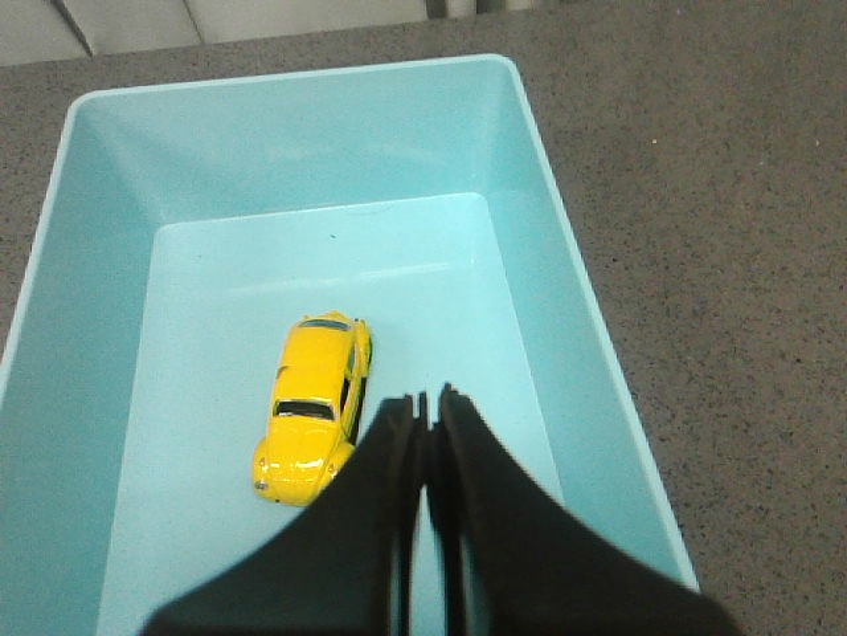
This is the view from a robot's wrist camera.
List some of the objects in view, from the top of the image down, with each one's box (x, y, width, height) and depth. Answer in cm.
light blue plastic bin: [0, 56, 696, 580]; 42.5 cm
yellow toy car: [253, 311, 119, 195]; 31.4 cm

